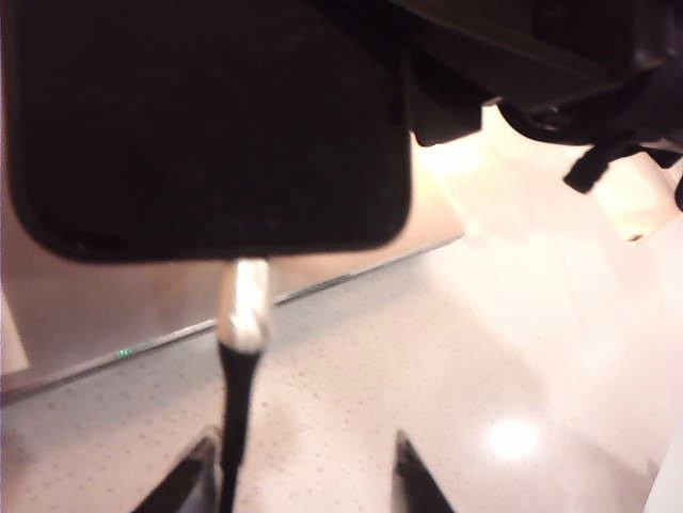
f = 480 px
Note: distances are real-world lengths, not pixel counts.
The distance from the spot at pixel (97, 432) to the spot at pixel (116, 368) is 2.0 cm.
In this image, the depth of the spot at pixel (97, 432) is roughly 14.6 cm.
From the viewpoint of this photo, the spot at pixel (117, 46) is 8.4 cm away.
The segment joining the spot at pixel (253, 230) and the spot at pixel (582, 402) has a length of 29.8 cm.
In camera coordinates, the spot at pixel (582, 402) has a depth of 31.8 cm.
